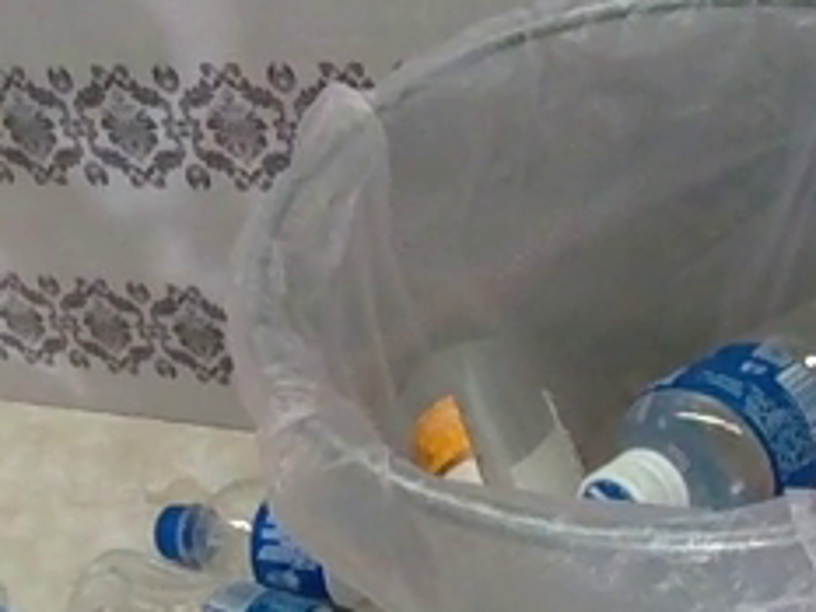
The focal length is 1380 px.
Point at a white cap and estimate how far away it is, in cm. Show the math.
Location: (646, 473)
Endpoints: (595, 471), (686, 481)
Span in pixels = sqrt((686 - 595)**2 + (481 - 471)**2) = 92 px
Physical span ~ 2.9 cm
Distance = focal length * physical span / span in pixels = 1380 * 2.9 / 92 = 43.5 cm
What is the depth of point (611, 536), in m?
0.33
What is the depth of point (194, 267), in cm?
72.6
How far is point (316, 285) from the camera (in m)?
0.45
